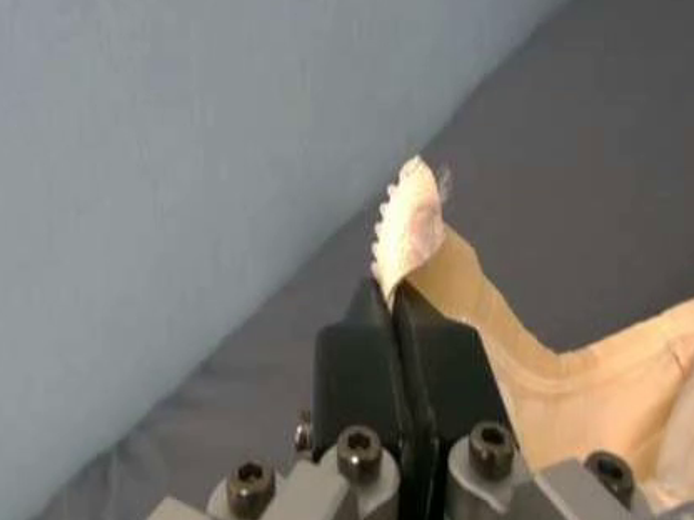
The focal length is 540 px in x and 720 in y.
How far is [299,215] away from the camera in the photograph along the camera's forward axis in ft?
1.951

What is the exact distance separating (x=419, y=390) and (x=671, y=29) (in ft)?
1.745

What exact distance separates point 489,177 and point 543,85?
0.100 m

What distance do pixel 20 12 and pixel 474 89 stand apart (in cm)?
44.0

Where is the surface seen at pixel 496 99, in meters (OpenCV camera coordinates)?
(0.157, -0.126, 0.588)

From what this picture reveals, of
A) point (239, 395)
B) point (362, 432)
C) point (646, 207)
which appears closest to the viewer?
point (362, 432)

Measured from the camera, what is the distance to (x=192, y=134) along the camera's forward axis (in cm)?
50.5

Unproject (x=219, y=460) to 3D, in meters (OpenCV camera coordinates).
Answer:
(-0.121, 0.143, 0.501)

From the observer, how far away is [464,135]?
0.581 m

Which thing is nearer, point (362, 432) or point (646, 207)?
point (362, 432)

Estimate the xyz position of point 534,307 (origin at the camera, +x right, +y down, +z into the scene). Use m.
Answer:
(0.148, 0.029, 0.431)

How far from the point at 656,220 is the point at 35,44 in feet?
1.605

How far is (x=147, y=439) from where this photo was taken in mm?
576

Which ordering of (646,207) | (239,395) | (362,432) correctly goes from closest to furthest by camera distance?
1. (362,432)
2. (646,207)
3. (239,395)

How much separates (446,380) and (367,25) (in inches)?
18.54

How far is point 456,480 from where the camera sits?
0.286ft

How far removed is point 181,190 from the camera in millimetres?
523

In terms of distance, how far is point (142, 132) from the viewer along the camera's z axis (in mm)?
485

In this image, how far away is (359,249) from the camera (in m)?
0.576

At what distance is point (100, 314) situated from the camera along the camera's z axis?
1.769 feet

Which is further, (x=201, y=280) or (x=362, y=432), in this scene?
(x=201, y=280)

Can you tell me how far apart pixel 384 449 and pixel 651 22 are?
21.87 inches
